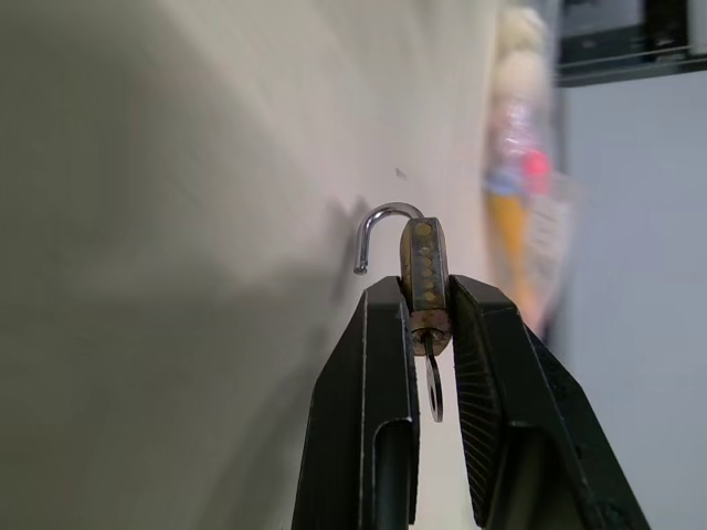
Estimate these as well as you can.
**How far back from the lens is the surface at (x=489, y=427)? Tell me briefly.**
About 63 mm.

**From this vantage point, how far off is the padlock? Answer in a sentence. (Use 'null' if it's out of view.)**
The padlock sits about 93 mm away.

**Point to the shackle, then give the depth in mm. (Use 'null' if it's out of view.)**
(x=363, y=240), 122 mm

